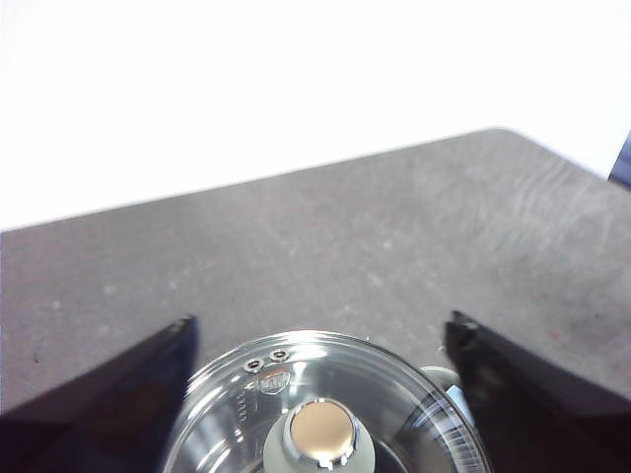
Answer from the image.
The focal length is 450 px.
Operator: To aim the TCP right at the lid, is that up or down in the image?
a) up
b) down
Robot: b
Operator: fingertips to the lid, forward component along the gripper's axis only?
a) 5 cm
b) 10 cm
Robot: b
